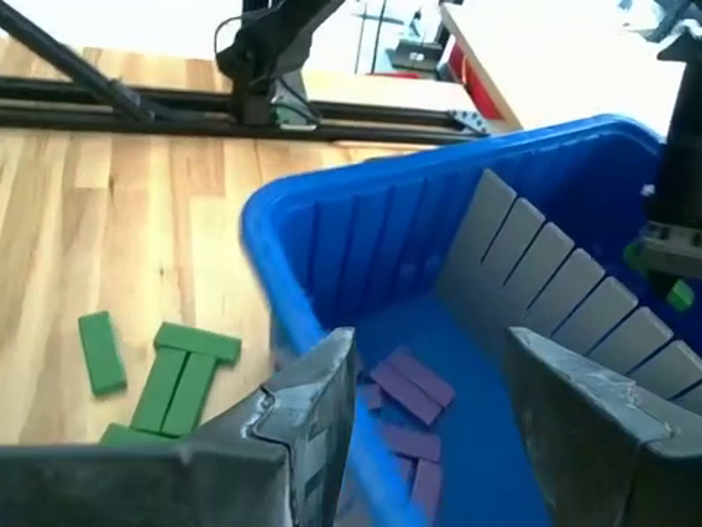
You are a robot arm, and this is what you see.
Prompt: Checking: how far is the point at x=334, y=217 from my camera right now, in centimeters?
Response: roughly 34.5 cm

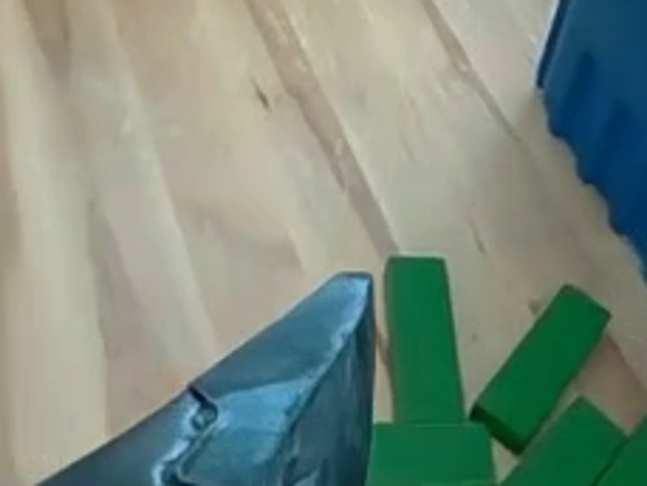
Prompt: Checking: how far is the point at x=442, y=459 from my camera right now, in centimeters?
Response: roughly 33.2 cm

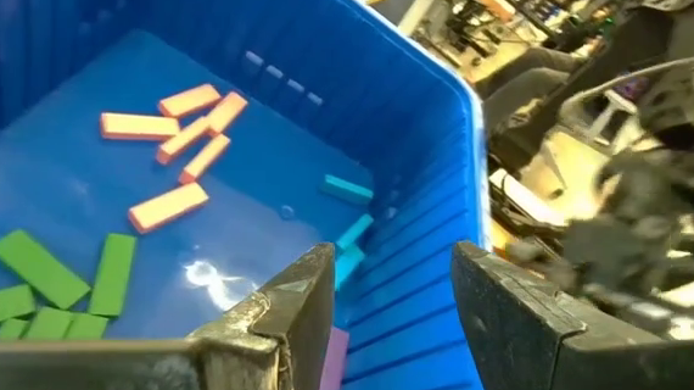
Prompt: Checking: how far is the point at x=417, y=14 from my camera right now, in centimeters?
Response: roughly 224.6 cm

